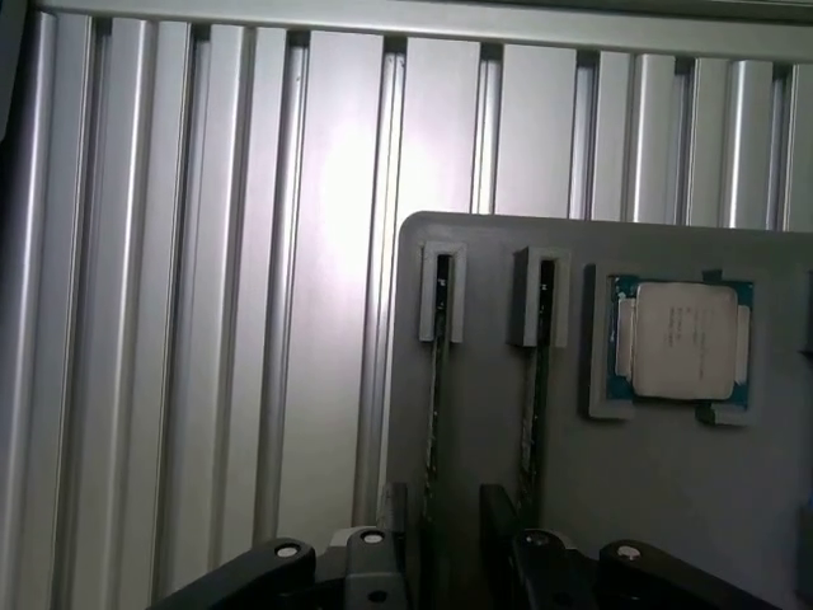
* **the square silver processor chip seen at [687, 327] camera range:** 18.1 centimetres.
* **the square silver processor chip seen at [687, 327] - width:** 4.0 centimetres.
